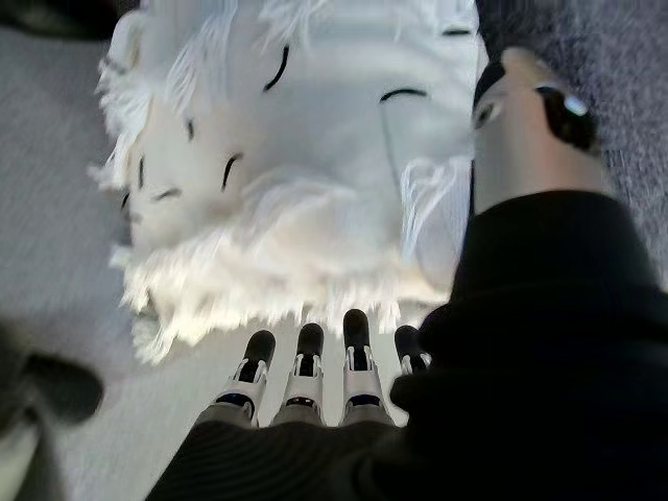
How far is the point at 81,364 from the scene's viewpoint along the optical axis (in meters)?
0.237

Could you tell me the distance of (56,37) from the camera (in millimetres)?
261

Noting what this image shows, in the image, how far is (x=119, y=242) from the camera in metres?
0.259

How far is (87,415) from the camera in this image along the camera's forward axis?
0.766 ft

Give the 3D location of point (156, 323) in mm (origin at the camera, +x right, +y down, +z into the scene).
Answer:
(-138, 56, 261)

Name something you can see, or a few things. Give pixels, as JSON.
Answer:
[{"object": "cushion", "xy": [303, 177]}]

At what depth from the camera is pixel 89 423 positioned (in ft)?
0.765

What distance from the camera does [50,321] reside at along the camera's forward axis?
23.3 cm

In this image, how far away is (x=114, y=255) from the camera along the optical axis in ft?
0.842

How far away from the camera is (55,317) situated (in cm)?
23.5
